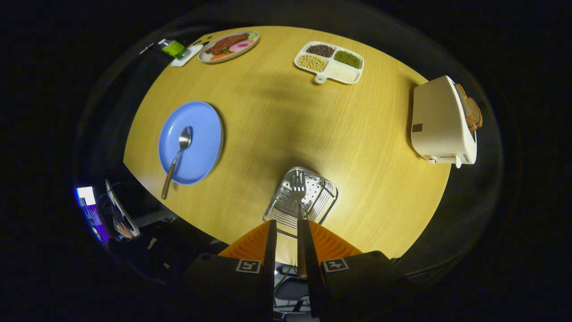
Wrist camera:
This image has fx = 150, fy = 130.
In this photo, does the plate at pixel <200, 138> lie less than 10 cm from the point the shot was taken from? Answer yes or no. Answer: No.
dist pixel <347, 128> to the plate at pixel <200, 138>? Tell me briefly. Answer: ~31.4 cm
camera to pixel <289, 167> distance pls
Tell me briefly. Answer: 27.3 cm or so.
